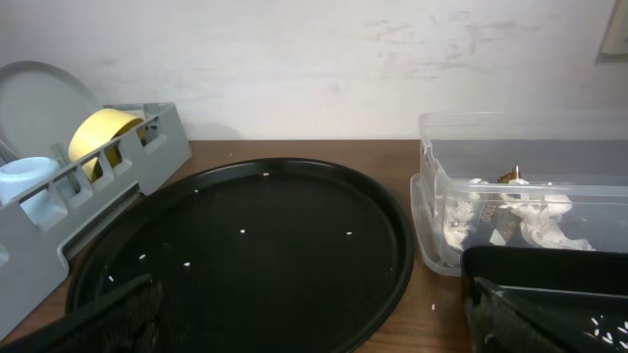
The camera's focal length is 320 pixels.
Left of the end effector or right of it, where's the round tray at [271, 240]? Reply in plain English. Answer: Compared with the jaws, the round tray at [271, 240] is off to the left.
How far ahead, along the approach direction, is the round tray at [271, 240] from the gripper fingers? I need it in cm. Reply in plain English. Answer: Along the tool axis, the round tray at [271, 240] sits beyond the tool tip by 23.8cm.
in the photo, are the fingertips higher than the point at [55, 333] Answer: Yes.
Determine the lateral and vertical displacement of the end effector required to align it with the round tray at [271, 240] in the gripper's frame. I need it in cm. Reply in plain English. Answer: In the gripper's own frame, pointing the fingers straight at the round tray at [271, 240] calls for a shift of 4.9cm to the left and 15.5cm down.
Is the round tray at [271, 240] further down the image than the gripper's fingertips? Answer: No.
